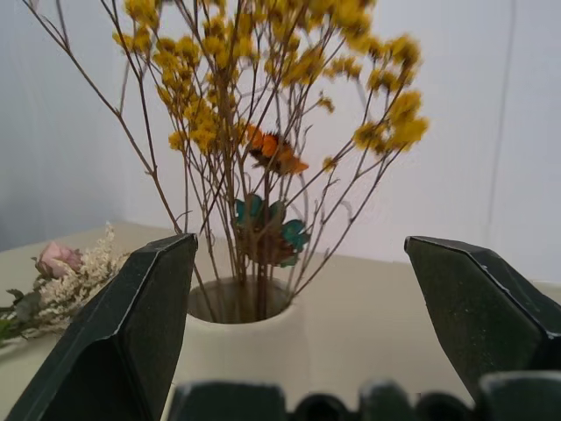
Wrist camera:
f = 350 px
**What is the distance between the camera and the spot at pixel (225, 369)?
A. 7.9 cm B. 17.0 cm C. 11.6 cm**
B

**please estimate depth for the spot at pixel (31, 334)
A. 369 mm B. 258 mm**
A

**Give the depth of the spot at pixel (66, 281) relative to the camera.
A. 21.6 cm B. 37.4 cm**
B

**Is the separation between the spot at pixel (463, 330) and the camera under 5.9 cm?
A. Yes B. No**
B

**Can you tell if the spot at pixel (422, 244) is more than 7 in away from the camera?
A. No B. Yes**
A

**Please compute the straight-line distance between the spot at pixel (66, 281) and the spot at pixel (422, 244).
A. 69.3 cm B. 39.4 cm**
B

